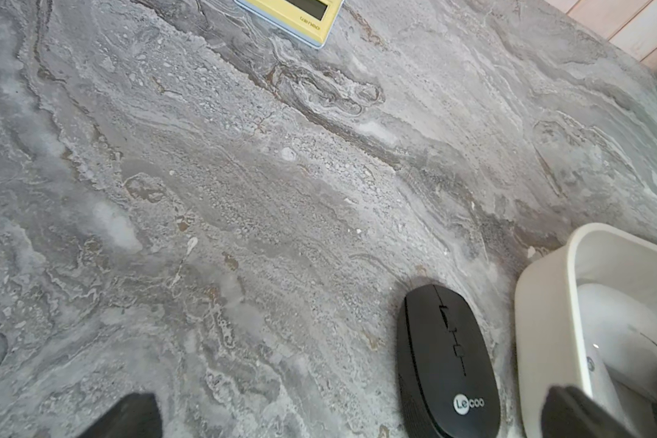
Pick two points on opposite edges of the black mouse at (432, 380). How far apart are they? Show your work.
Physical size ≈ 5.7 cm
Edge pixels: (399, 385), (493, 372)
Size in the image = √((493 - 399)² + (385 - 372)²) = 95 px
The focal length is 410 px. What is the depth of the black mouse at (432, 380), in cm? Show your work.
Depth = focal length · physical size / size in the image = 410 · 5.7 / 95 = 24.6 cm
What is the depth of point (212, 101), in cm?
27.9
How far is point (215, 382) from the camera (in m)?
0.209
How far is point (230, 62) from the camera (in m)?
0.299
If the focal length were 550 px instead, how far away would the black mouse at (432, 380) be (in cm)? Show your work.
Depth = focal length · physical size / size in the image = 550 · 5.7 / 95 = 33.0 cm
